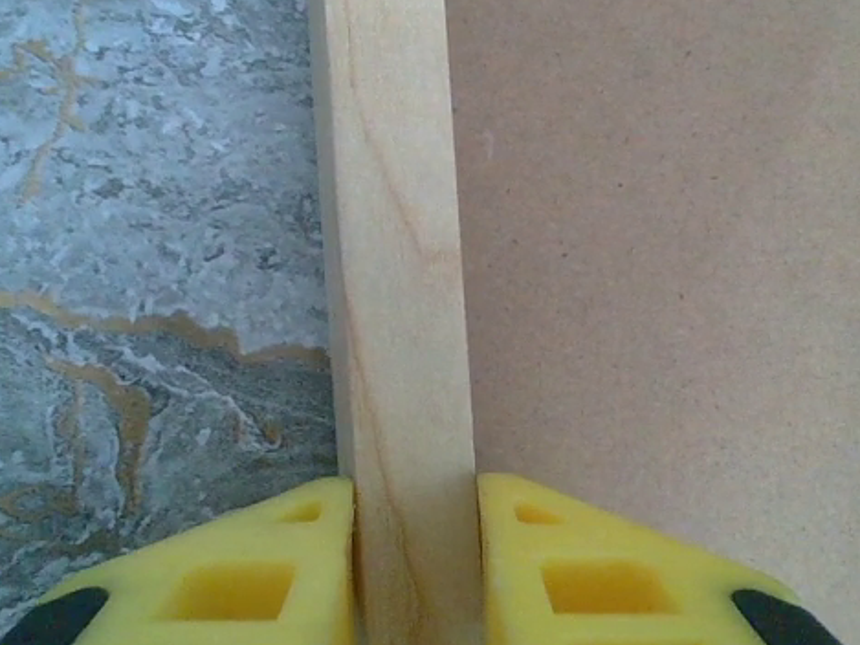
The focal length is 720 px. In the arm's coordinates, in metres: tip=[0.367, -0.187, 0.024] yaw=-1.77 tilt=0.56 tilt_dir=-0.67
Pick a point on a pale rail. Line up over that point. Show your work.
Pale rail: pixel (389, 173)
Going straight down, the gripper lands at: (416, 519)
Offset right in the picture ≈ -0.006 m
Offset up in the picture ≈ 0.044 m
Picture right, in the arm's axes = (cos(yaw), sin(yaw)) = (cos(-1.77), sin(-1.77)) = (-0.198, -0.980)
Picture up, in the arm's axes = (-sin(yaw), cos(yaw)) = (0.980, -0.198)
Move = offset right × picture right + offset up × picture up = -0.006 × (-0.198, -0.980) + 0.044 × (0.980, -0.198) = (0.044, -0.003) m
Target = tip + move = (0.367, -0.187) + (0.044, -0.003) = (0.411, -0.190) m
Distance to move = √(0.044² + (-0.003)²) = 0.044 m
Lined up before moving (within 0.02 m)? 0.044 ≥ 0.02, so no
